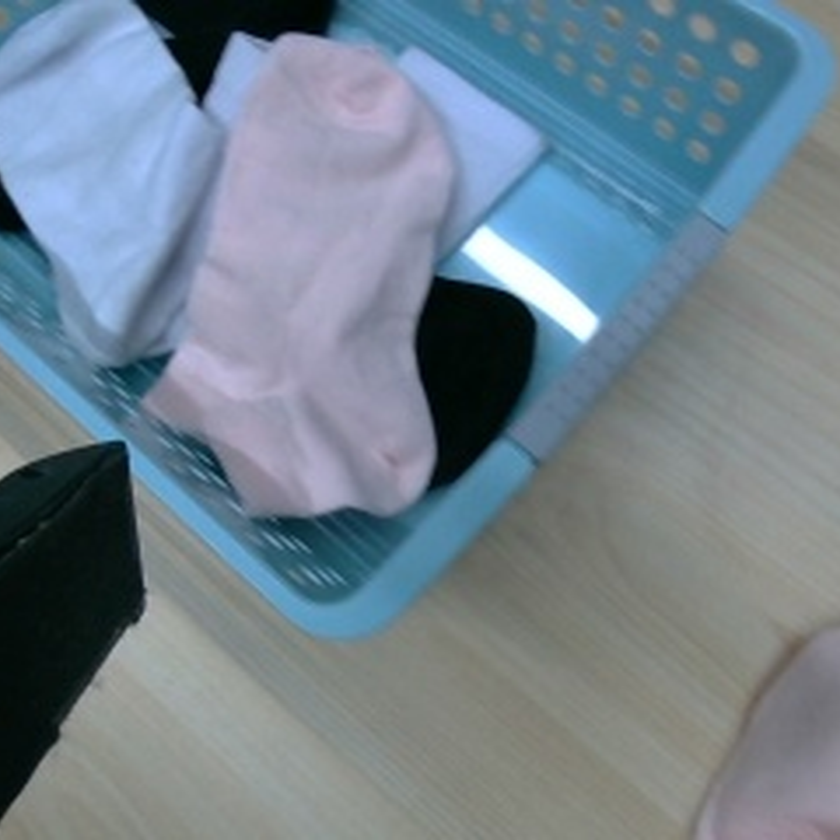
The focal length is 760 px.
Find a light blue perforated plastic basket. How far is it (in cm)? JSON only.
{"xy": [670, 89], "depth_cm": 25.5}
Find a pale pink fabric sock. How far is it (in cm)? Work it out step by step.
Pixel: (288, 383)
Opposite edges: (200, 268), (427, 285)
Apparent size = √((427 - 200)² + (285 - 268)²) = 228 px
Physical size ≈ 7.5 cm
Depth = focal length × physical size / apparent size = 760 × 7.5 / 228 = 25.0 cm
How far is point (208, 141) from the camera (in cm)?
25.8
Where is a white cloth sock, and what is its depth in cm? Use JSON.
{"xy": [103, 141], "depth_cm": 28.4}
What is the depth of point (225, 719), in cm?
25.2
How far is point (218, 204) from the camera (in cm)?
25.5
